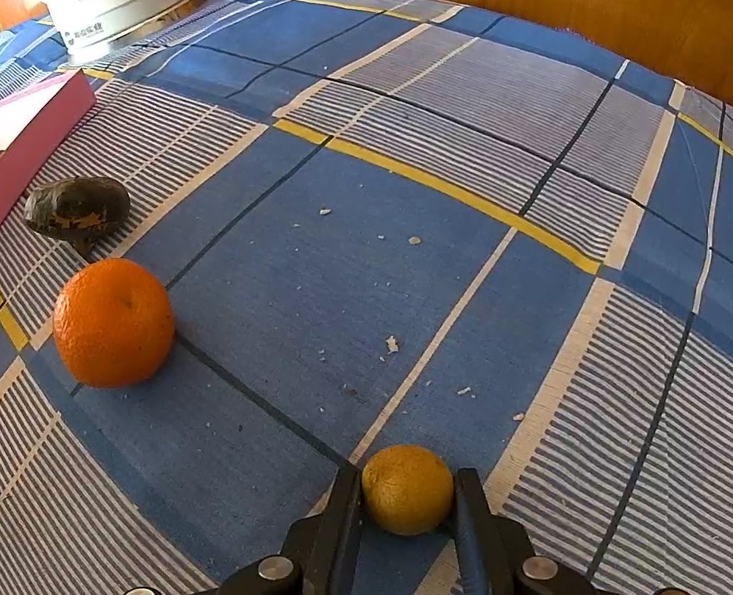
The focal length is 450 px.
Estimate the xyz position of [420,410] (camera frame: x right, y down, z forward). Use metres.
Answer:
(0.016, 0.033, 0.129)

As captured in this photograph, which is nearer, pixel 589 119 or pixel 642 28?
pixel 589 119

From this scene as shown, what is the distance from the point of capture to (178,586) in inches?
3.99

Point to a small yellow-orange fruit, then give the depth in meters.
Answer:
[409,490], 0.101 meters

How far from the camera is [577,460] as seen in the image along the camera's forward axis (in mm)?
116

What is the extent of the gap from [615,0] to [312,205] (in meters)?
0.29

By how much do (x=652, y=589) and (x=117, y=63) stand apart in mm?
456

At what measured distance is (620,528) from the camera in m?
0.10

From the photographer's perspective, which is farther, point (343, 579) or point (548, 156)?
point (548, 156)

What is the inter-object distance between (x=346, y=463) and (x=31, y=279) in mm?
172

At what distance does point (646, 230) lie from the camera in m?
0.16

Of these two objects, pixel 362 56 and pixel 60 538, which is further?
pixel 362 56

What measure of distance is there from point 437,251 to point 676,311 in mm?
94

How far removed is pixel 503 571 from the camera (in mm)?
71

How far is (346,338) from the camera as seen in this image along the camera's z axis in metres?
0.14

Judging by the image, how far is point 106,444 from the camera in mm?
127

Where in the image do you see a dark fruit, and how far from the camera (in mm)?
(78, 207), 150 mm

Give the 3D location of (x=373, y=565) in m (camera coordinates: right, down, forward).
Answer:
(0.001, 0.070, 0.104)

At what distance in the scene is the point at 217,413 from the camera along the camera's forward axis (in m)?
0.13
